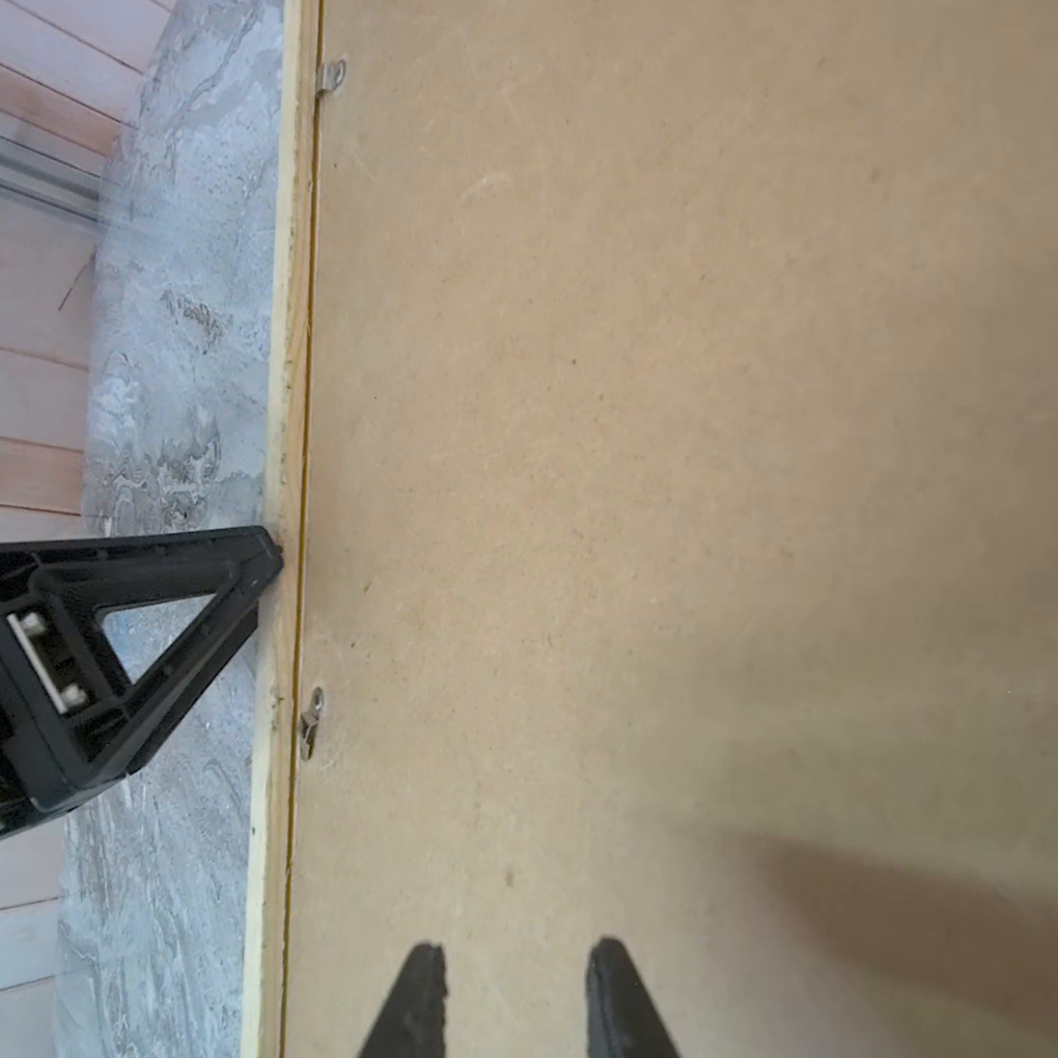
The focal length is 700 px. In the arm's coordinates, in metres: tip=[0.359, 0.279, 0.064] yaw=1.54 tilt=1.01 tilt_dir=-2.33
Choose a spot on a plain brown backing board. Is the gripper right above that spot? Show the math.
Plain brown backing board: at (924, 428)
Spot straight below the gripper: (676, 917)
Error right in the picture ≈ 0.045 m
Error up in the picture ≈ 0.068 m
Picture right, in the arm's axes = (cos(yaw), sin(yaw)) = (cos(1.54), sin(1.54)) = (0.031, 1.000)
Picture up, in the arm's axes = (-sin(yaw), cos(yaw)) = (-1.000, 0.031)
Move = error right * picture right + error up * picture up = 0.045 * (0.031, 1.000) + 0.068 * (-1.000, 0.031) = (-0.067, 0.047) m
New position = tip + move = (0.359, 0.279) + (-0.067, 0.047) = (0.292, 0.326) m
Length of the move = sqrt((-0.067)^2 + 0.047^2) = 0.082 m
Lined up (within 0.02 m)? 0.082 >= 0.02, so no
